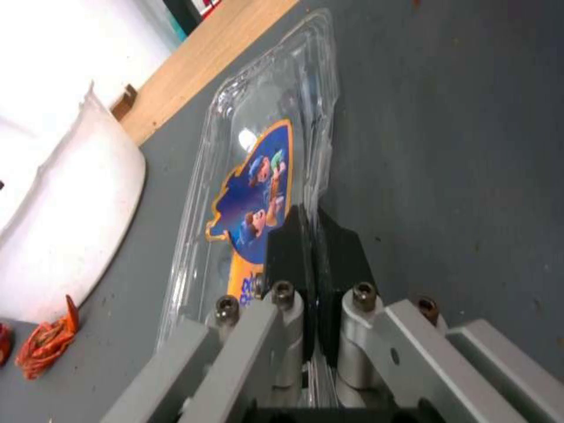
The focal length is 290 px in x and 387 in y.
**In terms of depth, which comes first from the camera: the blue-yellow sticker located at (x=252, y=194) or point (x=552, y=128)?**
Point (x=552, y=128)

**Now determine: point (x=393, y=263) or point (x=373, y=180), which is farther from the camera?**
Point (x=373, y=180)

**Please report the distance between the lens and point (x=398, y=132). A rough figure will do.**
153 millimetres

**How far does the camera sit from point (x=194, y=142)? A rough figure will do.**
306 millimetres

**Could you estimate how far point (x=504, y=245) is from the camera? A rough figure will do.**
102 millimetres

**How far off is point (x=168, y=258) from whoever took this picture? A rough figure will do.**
236 millimetres

